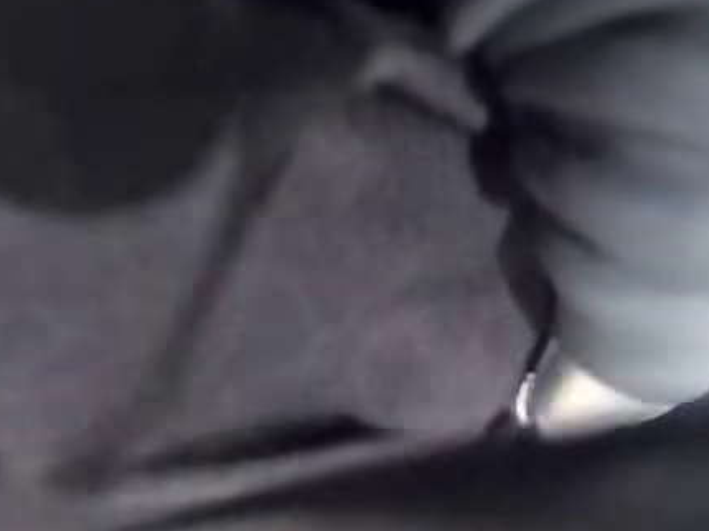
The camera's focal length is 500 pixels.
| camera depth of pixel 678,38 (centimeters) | 6.8 |
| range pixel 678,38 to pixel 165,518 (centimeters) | 13.3 |
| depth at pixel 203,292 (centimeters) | 9.6 |
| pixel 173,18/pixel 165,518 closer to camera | pixel 173,18 |
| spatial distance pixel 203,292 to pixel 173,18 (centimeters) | 4.5 |
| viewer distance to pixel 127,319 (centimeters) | 9.5 |
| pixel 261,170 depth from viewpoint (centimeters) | 9.1 |
